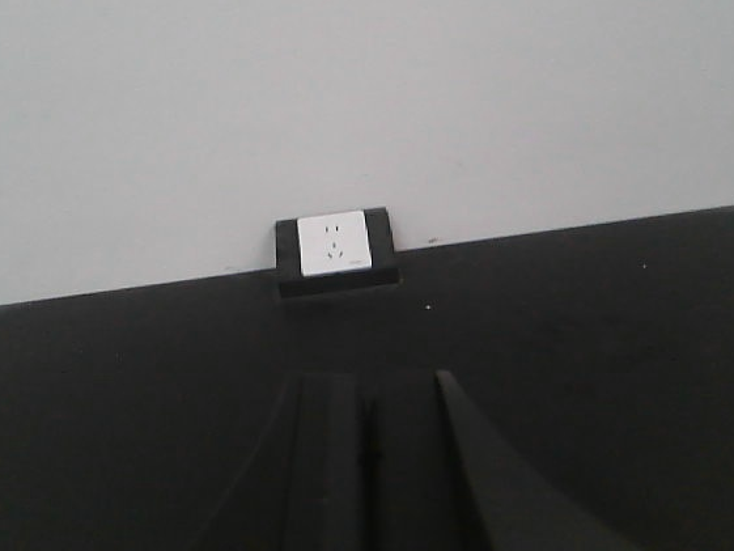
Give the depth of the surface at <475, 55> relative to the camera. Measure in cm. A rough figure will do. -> About 75 centimeters from the camera.
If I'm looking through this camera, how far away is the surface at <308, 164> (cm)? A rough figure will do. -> 80 centimeters, roughly.
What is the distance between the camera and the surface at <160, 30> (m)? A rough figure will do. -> About 0.71 meters from the camera.
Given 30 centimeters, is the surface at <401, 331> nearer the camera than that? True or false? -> false
